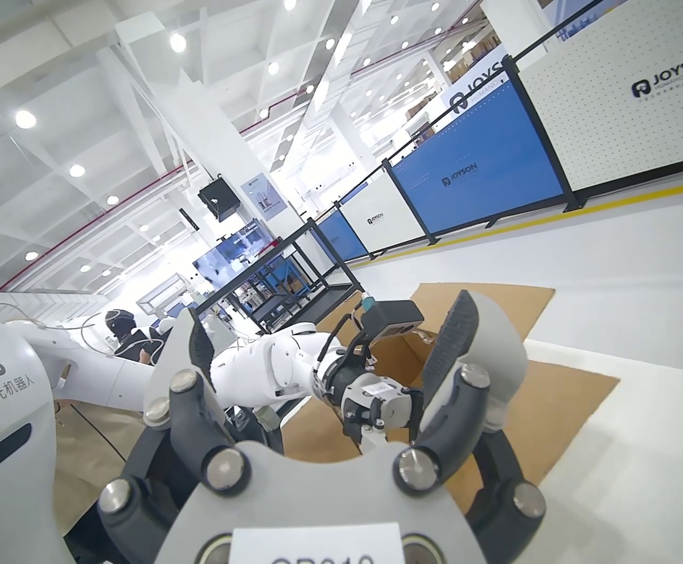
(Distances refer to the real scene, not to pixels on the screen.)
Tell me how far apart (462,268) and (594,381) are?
198.4 centimetres

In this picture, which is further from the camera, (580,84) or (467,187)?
(467,187)

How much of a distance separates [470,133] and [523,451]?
8.163 feet

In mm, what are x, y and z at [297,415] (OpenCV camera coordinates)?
(-83, 284, 545)

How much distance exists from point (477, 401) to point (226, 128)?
4985mm

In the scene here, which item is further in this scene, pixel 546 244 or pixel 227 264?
pixel 227 264

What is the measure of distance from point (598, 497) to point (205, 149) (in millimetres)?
4962

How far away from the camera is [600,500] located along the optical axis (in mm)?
269

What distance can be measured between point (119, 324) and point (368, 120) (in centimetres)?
664.4

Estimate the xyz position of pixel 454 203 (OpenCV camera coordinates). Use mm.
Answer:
(1252, -819, 2707)

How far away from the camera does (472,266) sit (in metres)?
2.15

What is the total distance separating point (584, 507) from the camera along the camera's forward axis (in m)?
0.27

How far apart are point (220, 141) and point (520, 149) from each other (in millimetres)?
4053

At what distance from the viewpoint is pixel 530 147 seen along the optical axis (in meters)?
1.86

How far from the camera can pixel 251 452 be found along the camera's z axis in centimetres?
6.2

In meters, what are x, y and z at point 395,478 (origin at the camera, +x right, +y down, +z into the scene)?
(0.013, 0.043, 0.055)

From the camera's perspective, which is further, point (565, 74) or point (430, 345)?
point (565, 74)

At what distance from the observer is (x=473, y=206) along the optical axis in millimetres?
2578

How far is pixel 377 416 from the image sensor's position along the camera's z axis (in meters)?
0.25

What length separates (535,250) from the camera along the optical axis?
1.76 m

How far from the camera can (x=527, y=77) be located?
1.59 metres

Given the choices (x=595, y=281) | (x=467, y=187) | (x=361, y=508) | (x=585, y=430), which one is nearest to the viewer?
(x=361, y=508)

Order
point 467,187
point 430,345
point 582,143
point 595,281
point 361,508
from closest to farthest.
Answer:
point 361,508, point 430,345, point 595,281, point 582,143, point 467,187
